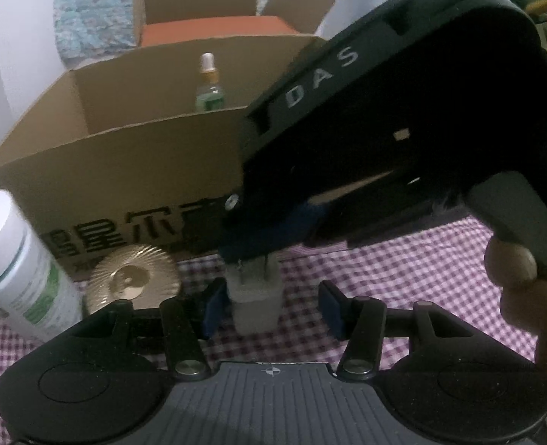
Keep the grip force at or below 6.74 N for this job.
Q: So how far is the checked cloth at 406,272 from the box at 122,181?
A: 19.8 cm.
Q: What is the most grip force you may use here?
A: I may use at most 6.74 N of grip force.
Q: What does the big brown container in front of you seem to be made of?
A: It seems to be made of cardboard.
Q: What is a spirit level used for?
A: It is used to check whether a surface is perfectly horizontal or vertical.
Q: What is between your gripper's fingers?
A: A small, pale, whitish object
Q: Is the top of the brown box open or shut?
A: Open
